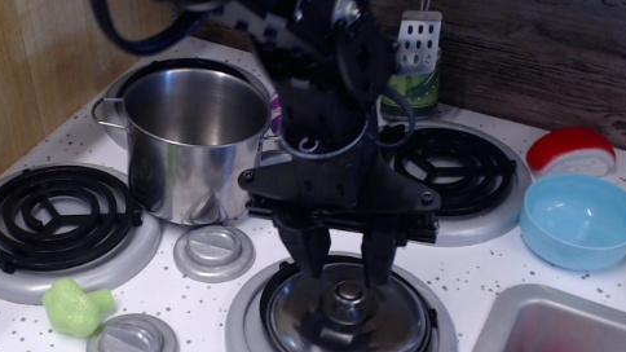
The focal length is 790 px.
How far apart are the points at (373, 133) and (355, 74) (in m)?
0.077
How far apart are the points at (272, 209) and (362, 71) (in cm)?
11.6
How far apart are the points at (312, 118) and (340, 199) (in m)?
0.055
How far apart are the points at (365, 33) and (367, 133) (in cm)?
5.4
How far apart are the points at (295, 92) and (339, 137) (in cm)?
2.8
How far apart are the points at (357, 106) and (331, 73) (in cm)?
1.8
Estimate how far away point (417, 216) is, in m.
0.394
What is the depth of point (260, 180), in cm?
40.4
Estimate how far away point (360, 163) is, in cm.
36.9
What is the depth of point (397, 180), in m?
0.386
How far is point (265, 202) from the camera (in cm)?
41.9
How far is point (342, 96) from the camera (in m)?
0.325
